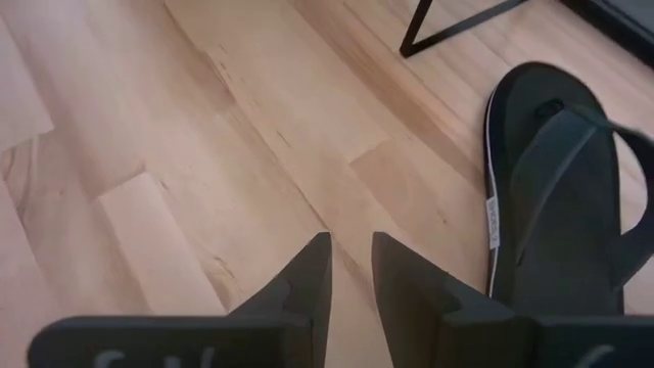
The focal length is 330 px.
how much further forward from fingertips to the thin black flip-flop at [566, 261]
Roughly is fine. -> That'd be 10 cm.
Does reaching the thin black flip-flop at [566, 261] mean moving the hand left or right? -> Right, that's it.
